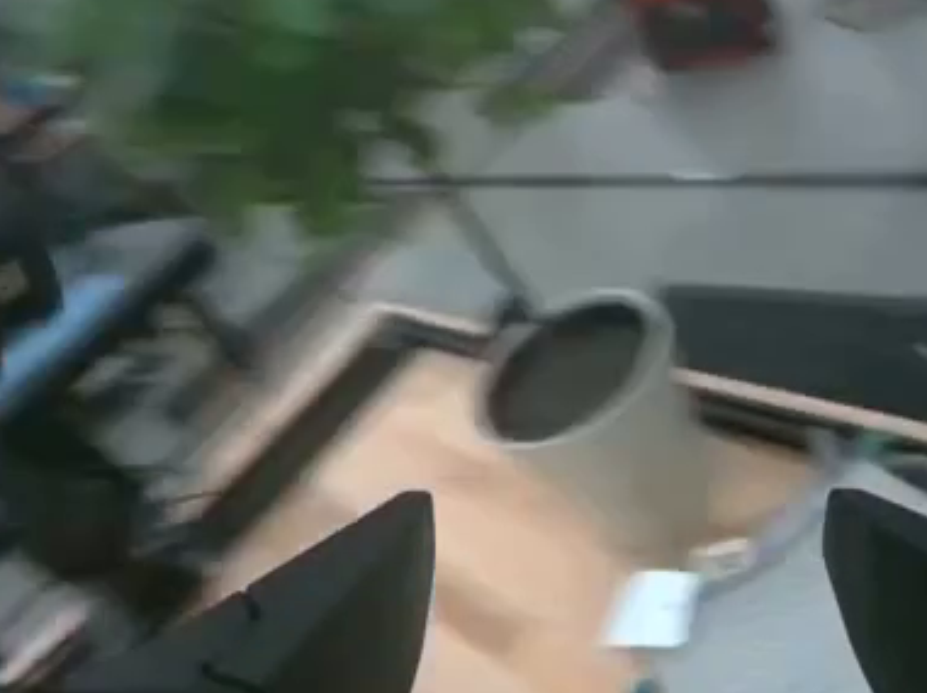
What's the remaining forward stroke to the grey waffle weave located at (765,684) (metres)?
0.154 metres
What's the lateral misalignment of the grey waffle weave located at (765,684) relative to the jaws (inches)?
2.9 inches to the right
